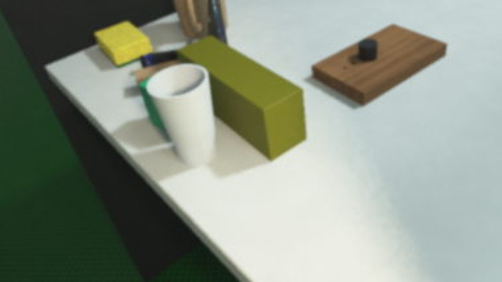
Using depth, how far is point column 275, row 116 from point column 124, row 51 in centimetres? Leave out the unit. 38.3
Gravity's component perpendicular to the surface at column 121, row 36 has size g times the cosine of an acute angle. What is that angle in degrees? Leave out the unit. 0
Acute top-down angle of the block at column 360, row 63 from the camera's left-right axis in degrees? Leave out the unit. 35
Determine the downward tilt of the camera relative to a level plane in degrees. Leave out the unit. 41
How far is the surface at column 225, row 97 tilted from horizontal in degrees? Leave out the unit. 90
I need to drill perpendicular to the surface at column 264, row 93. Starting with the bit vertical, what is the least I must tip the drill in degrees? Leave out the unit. 0
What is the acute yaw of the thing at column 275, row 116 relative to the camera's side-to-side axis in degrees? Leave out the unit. 54
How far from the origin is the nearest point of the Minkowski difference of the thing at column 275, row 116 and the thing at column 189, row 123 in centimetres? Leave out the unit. 2.5
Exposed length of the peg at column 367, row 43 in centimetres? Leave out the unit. 2.4
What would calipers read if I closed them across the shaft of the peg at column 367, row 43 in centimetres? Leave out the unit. 2.9
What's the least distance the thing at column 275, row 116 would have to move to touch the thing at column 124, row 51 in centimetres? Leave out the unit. 16.7
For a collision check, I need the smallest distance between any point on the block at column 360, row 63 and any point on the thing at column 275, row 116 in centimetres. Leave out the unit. 10.2
